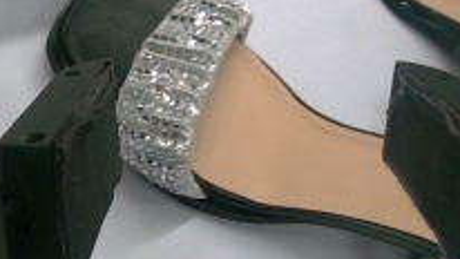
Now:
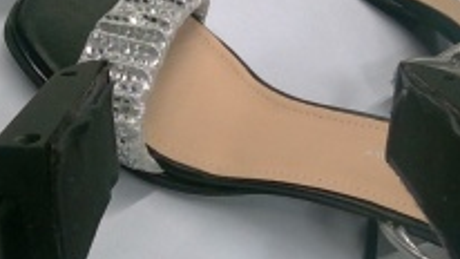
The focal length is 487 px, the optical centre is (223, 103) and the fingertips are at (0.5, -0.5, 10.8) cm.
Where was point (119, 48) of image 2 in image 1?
[167, 69]
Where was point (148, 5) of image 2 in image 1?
[195, 25]
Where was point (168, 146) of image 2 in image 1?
[213, 172]
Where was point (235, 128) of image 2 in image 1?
[282, 155]
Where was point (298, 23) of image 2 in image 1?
[337, 43]
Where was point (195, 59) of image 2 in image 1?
[238, 80]
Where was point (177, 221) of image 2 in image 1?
[218, 248]
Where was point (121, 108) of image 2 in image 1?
[170, 133]
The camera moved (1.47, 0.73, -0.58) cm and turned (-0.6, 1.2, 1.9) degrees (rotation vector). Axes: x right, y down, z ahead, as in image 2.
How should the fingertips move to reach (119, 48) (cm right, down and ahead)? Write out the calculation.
In image 1: (167, 69)
Lens distortion: small
Corrected for the turn = (167, 69) rotated by (0.6, -1.2, -1.9) degrees = (155, 66)
Disparity in x = 155 - 119 = 36 px
Pixels from centre = 155 - 223 = -68 px
Depth = (focal length * move right - pixels from centre * move ahead) / disparity = (487 * 1.47 - (-68) * (-0.58)) / 36 = (715.89 - 39.44) / 36 = 676.45 / 36 = 18.8 cm
Right of the camera = (x - centre x) * depth / focal length = (119 - 223) * 18.8 / 487 = -4.0 cm
Down from the camera = (y - centre y) * depth / focal length = (48 - 103) * 18.8 / 487 = -2.1 cm
Offset = (right, down, depth) - fingertips = (-4.0, -2.1, 18.8) - (0.5, -0.5, 10.8) = (-4.5, -1.6, 8.0) cm
Would the fingertips close on that exact spot? no
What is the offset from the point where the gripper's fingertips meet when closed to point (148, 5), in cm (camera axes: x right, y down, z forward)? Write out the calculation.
In image 1: (195, 25)
Lens distortion: small
Corrected for the turn = (195, 25) rotated by (0.6, -1.2, -1.9) degrees = (182, 21)
Disparity in x = 182 - 148 = 34 px
Pixels from centre = 182 - 223 = -41 px
Depth = (focal length * move right - pixels from centre * move ahead) / disparity = (487 * 1.47 - (-41) * (-0.58)) / 34 = (715.89 - 23.78) / 34 = 692.11 / 34 = 20.4 cm
Right of the camera = (x - centre x) * depth / focal length = (148 - 223) * 20.4 / 487 = -3.1 cm
Down from the camera = (y - centre y) * depth / focal length = (5 - 103) * 20.4 / 487 = -4.1 cm
Offset = (right, down, depth) - fingertips = (-3.1, -4.1, 20.4) - (0.5, -0.5, 10.8) = (-3.6, -3.6, 9.6) cm
Would the fingertips close on that exact spot? no
